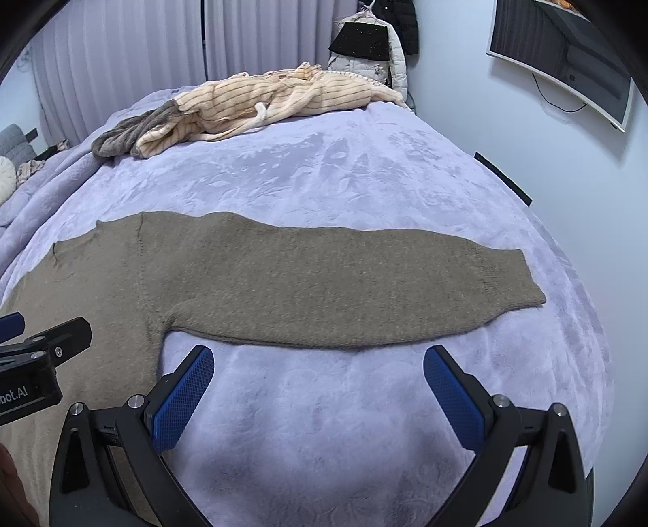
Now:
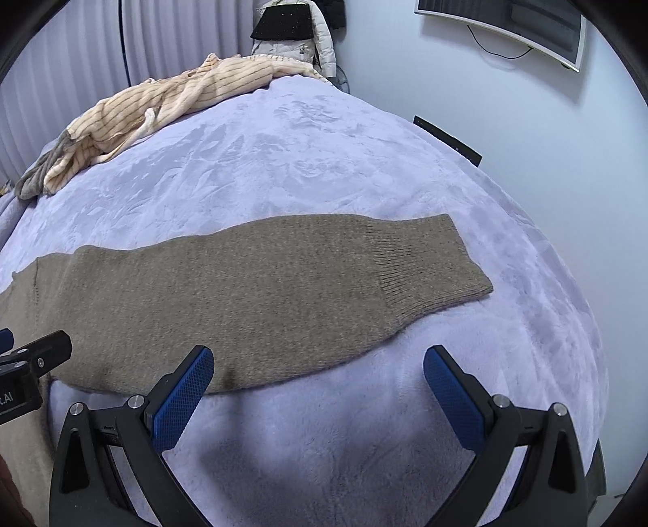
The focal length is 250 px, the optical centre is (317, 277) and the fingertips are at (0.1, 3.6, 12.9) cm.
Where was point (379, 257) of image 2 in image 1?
[483, 270]
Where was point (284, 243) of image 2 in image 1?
[428, 249]
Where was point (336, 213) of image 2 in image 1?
[457, 236]
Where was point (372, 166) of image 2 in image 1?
[471, 205]
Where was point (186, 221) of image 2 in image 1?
[337, 215]
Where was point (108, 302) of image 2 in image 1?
[261, 266]
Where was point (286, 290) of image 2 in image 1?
[435, 280]
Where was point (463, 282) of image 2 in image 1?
[530, 294]
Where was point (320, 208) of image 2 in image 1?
[442, 229]
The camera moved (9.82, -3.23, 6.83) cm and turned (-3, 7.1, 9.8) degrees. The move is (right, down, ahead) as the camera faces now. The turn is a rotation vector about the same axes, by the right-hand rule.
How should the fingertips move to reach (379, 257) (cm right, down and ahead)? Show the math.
In image 1: (483, 270)
Lens distortion: too large to triangulate
Depth ≈ 16.9 cm
Right of the camera = (x - centre x) · depth / focal length = (379 - 317) · 16.9 / 250 = 4.2 cm
Down from the camera = (y - centre y) · depth / focal length = (257 - 277) · 16.9 / 250 = -1.4 cm
From the fingertips = (right, down, depth) - fingertips = (4.2, -1.4, 16.9) - (0.1, 3.6, 12.9) = (4.1, -5.0, 4.0) cm
Would the fingertips close on that exact spot? no
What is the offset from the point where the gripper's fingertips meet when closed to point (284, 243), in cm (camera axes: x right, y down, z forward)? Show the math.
In image 1: (428, 249)
Lens distortion: too large to triangulate
Depth ≈ 17.6 cm
Right of the camera = (x - centre x) · depth / focal length = (284 - 317) · 17.6 / 250 = -2.3 cm
Down from the camera = (y - centre y) · depth / focal length = (243 - 277) · 17.6 / 250 = -2.4 cm
From the fingertips = (right, down, depth) - fingertips = (-2.3, -2.4, 17.6) - (0.1, 3.6, 12.9) = (-2.4, -6.0, 4.7) cm
Would the fingertips close on that exact spot? no
